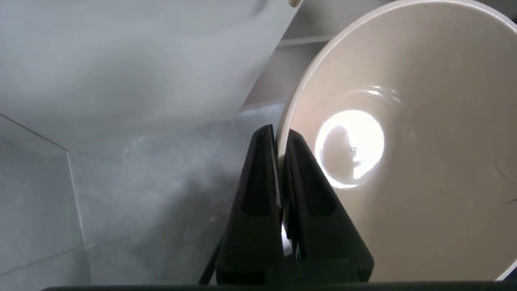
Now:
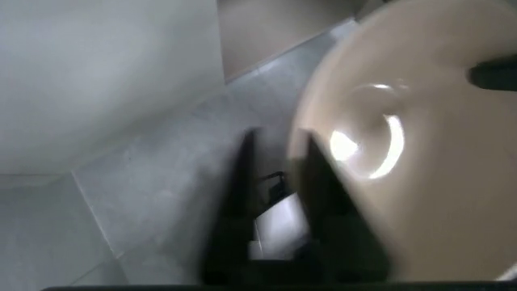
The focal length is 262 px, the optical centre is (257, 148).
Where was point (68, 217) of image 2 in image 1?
[58, 193]
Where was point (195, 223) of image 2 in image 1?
[174, 230]
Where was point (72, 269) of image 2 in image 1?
[54, 244]
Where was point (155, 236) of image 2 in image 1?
[131, 234]
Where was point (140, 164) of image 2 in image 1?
[137, 162]
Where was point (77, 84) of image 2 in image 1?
[159, 76]
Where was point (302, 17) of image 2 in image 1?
hidden
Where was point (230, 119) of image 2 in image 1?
[228, 143]
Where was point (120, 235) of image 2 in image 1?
[97, 226]
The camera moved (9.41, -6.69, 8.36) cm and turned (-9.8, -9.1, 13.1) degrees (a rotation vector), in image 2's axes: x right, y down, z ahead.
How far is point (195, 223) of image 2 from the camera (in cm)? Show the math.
Same point in image 1: (174, 230)
Lens distortion: small
Corrected for the turn = (174, 230) rotated by (9.8, 9.1, -13.1) degrees = (234, 192)
Shift in x = 234 - 195 = 39 px
Pixels from centre = 234 - 257 = -23 px
Depth = (focal length · move right - pixels from centre · move ahead) / shift = (262 · 9.41 - (-23) · 8.36) / 39 = (2465.42 - (-192.28)) / 39 = 2657.7 / 39 = 68.1 cm
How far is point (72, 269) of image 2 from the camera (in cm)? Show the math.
Same point in image 1: (54, 244)
Lens distortion: small
Corrected for the turn = (54, 244) rotated by (9.8, 9.1, -13.1) degrees = (140, 222)
Shift in x = 140 - 72 = 68 px
Pixels from centre = 140 - 257 = -117 px
Depth = (focal length · move right - pixels from centre · move ahead) / shift = (262 · 9.41 - (-117) · 8.36) / 68 = (2465.42 - (-978.12)) / 68 = 3443.54 / 68 = 50.6 cm
